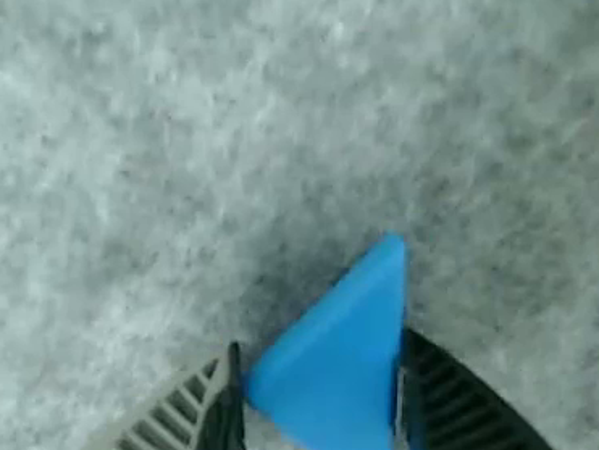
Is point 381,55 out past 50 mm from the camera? yep
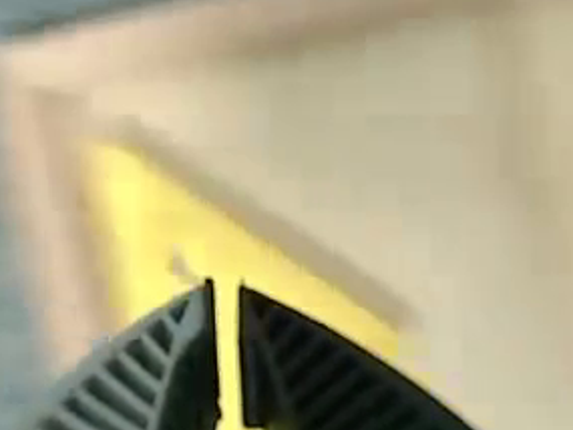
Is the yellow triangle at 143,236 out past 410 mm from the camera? nope
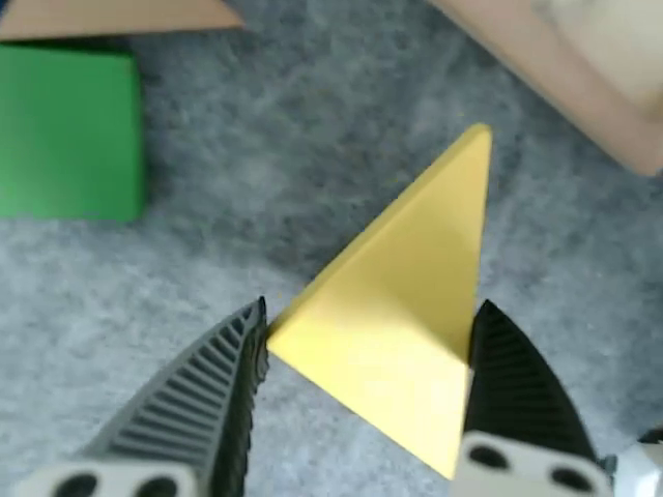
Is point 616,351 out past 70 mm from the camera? yep
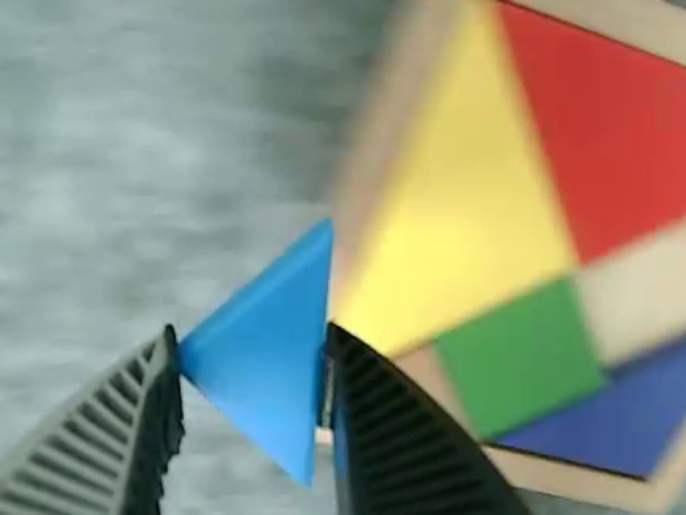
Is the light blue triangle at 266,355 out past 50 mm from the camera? yep
